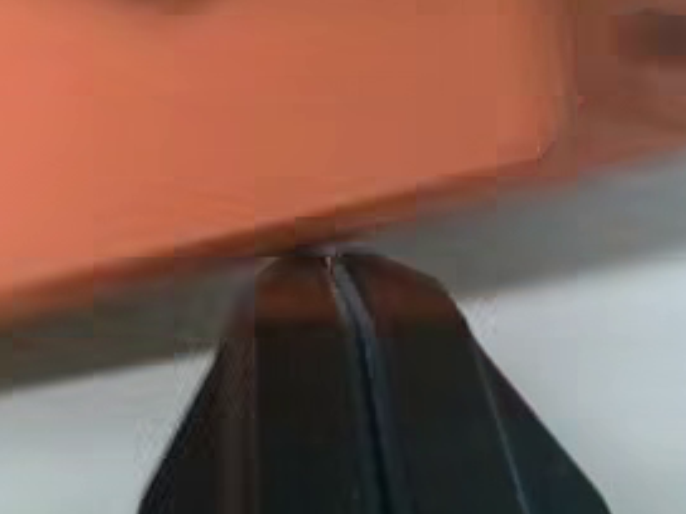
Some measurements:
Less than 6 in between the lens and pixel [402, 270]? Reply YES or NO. YES.
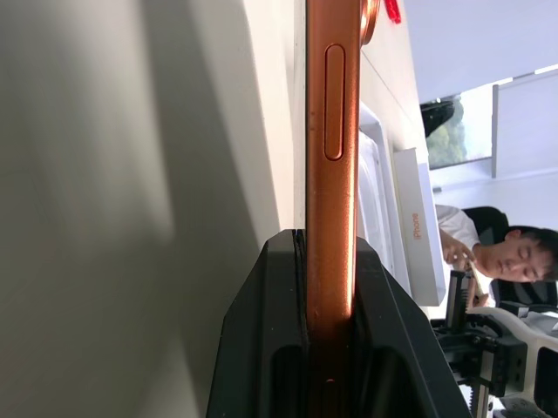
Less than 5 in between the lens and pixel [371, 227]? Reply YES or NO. NO.
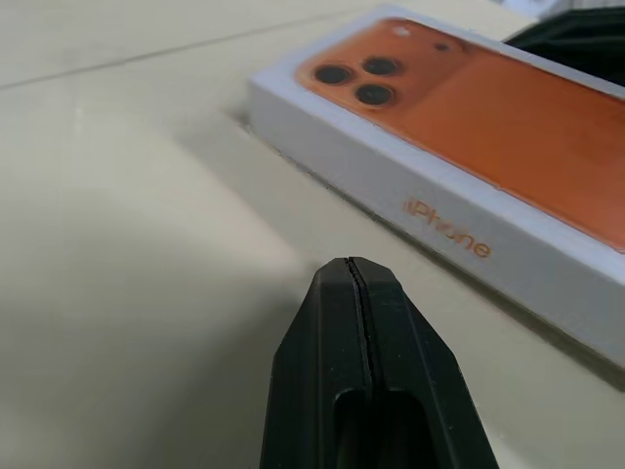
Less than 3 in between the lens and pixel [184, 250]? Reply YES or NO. NO.
